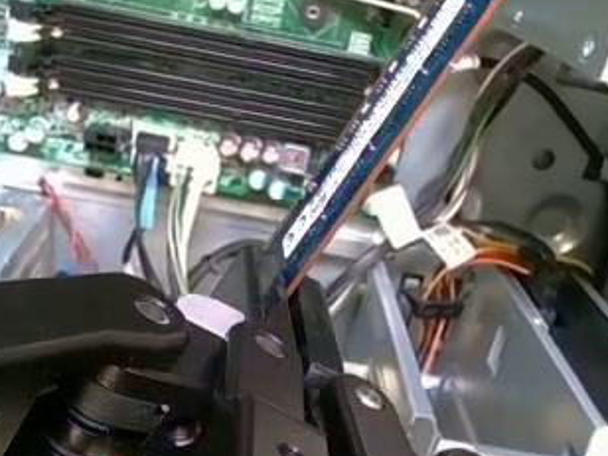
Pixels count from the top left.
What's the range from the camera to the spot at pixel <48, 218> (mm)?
About 346 millimeters.
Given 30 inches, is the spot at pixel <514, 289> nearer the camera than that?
Yes.
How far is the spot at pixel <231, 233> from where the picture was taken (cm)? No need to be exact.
About 36 centimeters.
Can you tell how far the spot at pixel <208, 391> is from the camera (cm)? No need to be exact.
About 11 centimeters.
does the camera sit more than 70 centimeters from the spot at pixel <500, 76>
No.
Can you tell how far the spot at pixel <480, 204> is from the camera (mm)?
About 364 millimeters.
